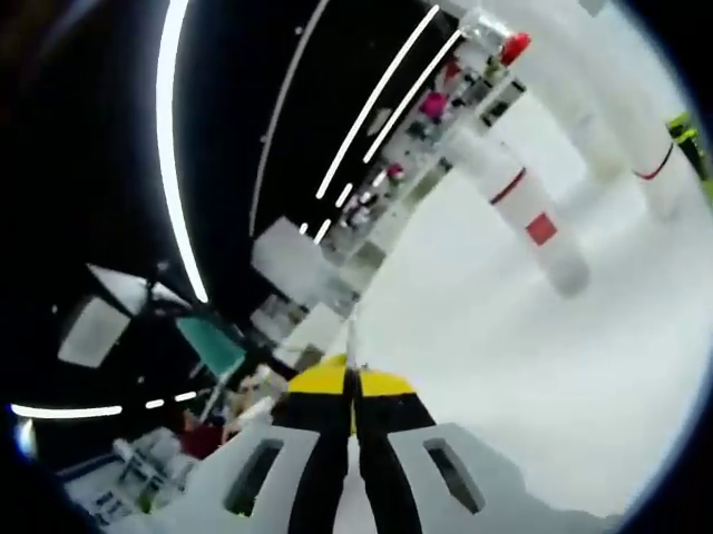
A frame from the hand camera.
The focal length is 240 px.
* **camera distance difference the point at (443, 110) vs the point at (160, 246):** 3.5 ft
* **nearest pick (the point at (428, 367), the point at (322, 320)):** The point at (428, 367)
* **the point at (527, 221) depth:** 0.3 ft
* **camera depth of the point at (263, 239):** 16.1 ft
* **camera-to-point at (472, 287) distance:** 0.8 ft
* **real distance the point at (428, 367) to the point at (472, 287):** 0.3 ft
